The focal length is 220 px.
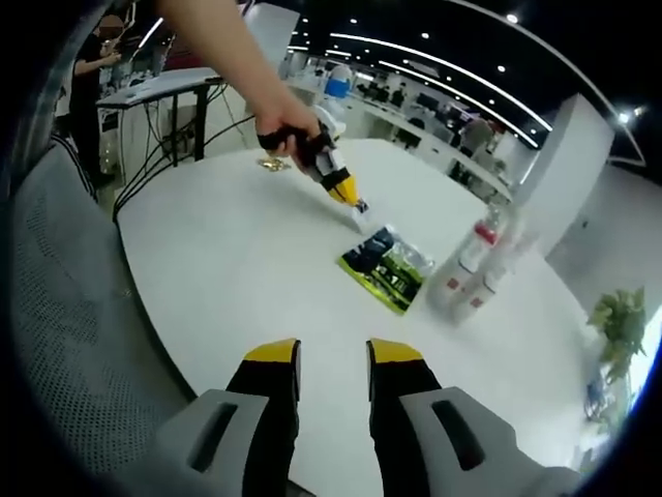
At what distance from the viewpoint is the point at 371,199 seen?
47.7 centimetres

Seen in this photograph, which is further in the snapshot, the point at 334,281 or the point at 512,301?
the point at 512,301

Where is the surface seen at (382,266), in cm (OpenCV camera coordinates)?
(7.2, 3.2, 31.9)

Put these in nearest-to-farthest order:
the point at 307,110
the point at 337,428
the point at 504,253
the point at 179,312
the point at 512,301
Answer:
the point at 337,428, the point at 179,312, the point at 504,253, the point at 307,110, the point at 512,301

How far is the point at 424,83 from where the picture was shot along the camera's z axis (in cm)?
400.0

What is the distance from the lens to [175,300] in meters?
0.186

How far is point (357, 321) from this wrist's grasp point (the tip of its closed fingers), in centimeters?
12.2

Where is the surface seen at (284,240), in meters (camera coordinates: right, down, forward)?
(-0.068, -0.006, 0.304)

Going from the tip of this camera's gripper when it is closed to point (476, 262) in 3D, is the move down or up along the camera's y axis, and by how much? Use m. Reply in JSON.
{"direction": "up", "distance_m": 0.034}

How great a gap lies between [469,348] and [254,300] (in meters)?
0.301

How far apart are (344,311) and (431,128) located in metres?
4.561

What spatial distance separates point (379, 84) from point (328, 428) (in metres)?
6.104

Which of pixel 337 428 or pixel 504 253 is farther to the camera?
pixel 504 253

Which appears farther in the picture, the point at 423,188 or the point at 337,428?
the point at 423,188

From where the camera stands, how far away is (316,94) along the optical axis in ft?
8.639

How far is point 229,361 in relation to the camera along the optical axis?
0.166 m

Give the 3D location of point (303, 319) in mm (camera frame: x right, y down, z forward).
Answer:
(-32, 80, 226)

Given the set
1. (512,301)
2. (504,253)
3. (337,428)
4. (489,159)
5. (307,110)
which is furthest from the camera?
(489,159)

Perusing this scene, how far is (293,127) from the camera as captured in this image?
0.297m

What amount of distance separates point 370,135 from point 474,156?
6.464 feet

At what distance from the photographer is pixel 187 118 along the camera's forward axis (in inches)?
53.98

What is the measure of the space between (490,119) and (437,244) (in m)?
5.899

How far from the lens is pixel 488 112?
12.061 feet

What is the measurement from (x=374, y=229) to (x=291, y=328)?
0.245 metres

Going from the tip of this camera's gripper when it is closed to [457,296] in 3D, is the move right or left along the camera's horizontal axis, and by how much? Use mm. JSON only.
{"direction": "right", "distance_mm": 158}

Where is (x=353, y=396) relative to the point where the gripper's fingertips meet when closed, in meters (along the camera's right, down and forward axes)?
(0.008, 0.092, 0.049)

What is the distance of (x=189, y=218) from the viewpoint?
274 mm
